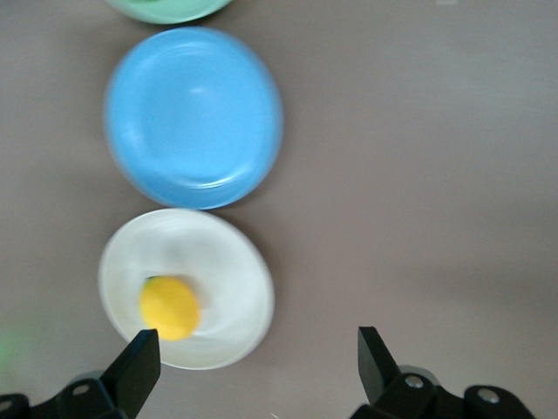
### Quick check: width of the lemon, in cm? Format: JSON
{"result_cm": 7.0}

